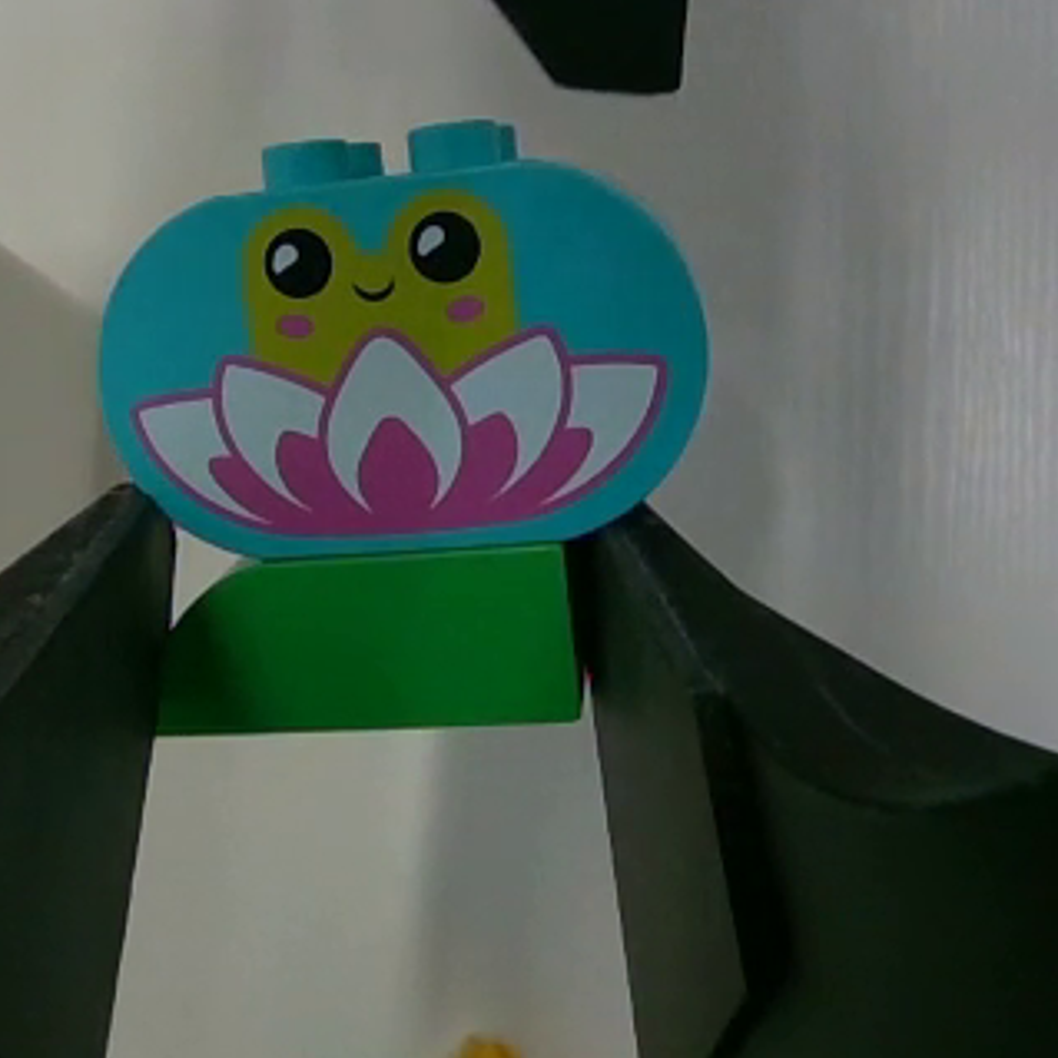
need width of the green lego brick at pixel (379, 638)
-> 0.7 inches
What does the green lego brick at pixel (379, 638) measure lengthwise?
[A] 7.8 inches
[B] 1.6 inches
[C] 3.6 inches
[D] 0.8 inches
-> B
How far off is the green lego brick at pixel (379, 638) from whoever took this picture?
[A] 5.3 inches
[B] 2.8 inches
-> A
